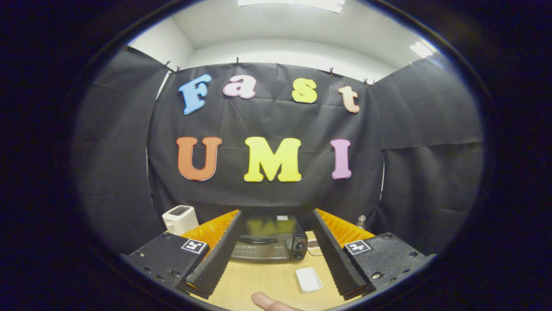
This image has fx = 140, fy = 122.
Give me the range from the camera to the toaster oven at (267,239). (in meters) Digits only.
0.400
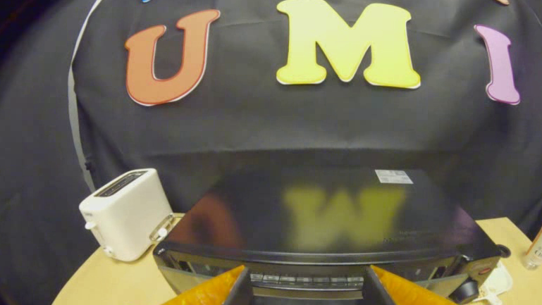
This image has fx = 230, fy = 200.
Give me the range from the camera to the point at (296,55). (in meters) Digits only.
0.494
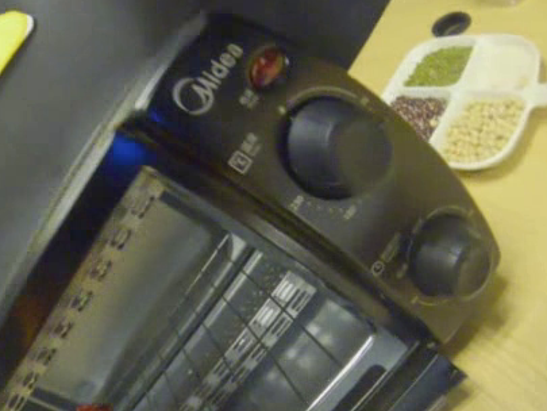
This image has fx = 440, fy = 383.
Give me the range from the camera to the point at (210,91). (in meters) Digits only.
0.131
